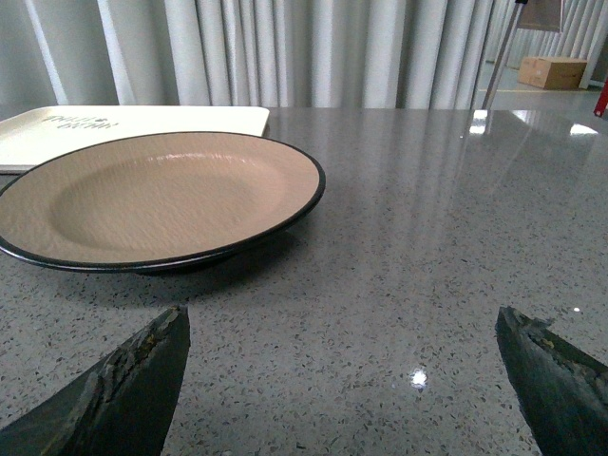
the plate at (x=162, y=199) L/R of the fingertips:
left
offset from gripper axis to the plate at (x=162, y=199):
left: 12 centimeters, down: 6 centimeters
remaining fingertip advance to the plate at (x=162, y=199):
20 centimeters
